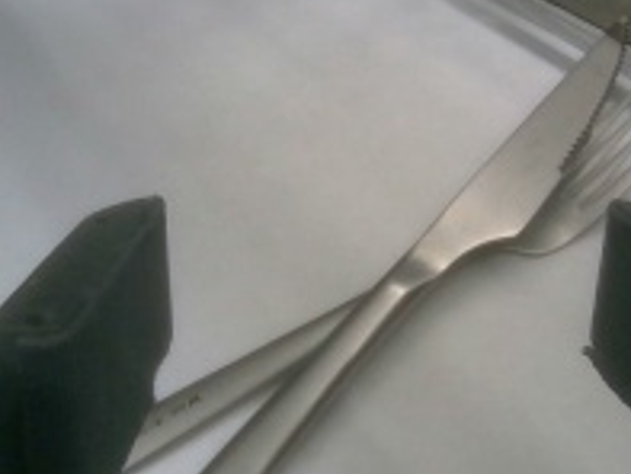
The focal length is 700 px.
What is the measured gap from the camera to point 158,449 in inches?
7.12

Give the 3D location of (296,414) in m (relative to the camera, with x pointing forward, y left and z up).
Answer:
(0.174, 0.005, -0.043)

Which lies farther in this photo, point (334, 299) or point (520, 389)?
point (334, 299)

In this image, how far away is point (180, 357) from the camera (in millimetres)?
196

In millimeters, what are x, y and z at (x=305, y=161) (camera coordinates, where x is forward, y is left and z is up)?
(232, 3, 25)

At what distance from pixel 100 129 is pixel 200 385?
0.114 metres

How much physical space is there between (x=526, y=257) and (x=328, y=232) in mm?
59

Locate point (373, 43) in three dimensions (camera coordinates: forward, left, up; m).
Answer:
(0.263, -0.022, 0.074)

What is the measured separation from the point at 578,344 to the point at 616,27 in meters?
0.110

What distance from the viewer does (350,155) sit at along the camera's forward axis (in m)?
0.232

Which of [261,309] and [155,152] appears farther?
[155,152]

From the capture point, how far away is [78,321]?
2.72 inches

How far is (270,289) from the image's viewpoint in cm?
20.5

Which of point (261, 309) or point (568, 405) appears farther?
point (261, 309)

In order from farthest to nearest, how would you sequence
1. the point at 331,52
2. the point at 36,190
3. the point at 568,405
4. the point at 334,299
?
the point at 331,52
the point at 36,190
the point at 334,299
the point at 568,405

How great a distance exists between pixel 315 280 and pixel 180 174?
0.065m

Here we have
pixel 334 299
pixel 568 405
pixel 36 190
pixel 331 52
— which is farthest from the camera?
pixel 331 52

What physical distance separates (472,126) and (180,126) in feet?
0.337

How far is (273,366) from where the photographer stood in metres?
0.189

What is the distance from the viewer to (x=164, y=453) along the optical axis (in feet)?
0.592

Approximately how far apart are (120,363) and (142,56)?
0.722ft

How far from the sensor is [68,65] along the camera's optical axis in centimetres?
27.9

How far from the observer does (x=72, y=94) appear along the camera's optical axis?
0.880 feet
